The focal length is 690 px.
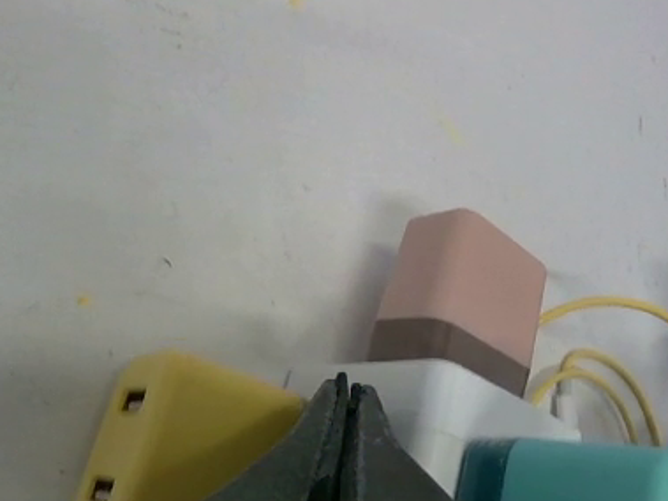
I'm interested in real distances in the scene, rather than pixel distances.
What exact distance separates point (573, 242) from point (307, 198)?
145mm

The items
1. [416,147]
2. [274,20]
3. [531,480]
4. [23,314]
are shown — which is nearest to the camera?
[531,480]

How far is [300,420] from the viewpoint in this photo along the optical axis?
11.7 centimetres

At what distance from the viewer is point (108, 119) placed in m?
0.167

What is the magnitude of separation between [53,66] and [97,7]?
19mm

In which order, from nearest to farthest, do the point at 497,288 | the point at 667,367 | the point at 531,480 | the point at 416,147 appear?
the point at 531,480 < the point at 497,288 < the point at 416,147 < the point at 667,367

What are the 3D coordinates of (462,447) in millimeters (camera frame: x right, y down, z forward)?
(27, 41, 141)

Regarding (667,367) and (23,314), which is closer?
(23,314)

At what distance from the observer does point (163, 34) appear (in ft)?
0.592

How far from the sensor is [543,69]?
0.298 meters

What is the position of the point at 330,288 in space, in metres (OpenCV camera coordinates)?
(-0.001, 0.011, 0.203)

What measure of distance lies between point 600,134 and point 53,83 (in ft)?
0.819

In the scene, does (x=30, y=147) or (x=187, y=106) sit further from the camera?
(x=187, y=106)

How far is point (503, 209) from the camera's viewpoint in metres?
0.264

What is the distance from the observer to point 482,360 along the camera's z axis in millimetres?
166

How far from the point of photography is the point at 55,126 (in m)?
0.159

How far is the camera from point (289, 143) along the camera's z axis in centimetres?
20.1

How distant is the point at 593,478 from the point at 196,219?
11.2 cm

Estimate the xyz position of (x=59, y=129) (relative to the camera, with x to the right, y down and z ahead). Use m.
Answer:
(-0.061, -0.026, 0.160)

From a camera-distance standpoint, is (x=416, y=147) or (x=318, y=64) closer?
(x=318, y=64)

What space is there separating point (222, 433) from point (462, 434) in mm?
50

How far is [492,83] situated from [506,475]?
0.182 m

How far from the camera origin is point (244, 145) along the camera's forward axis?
19.1 centimetres
